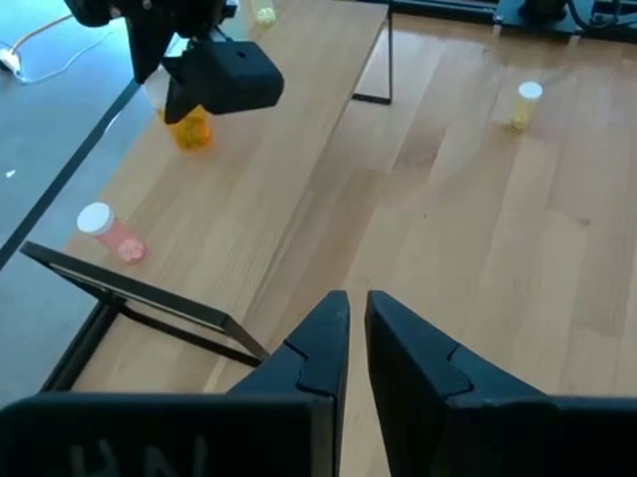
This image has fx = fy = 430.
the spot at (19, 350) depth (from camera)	5 ft
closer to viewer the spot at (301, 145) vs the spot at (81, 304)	the spot at (301, 145)
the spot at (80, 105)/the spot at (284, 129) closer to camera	the spot at (284, 129)
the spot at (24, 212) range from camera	5 ft
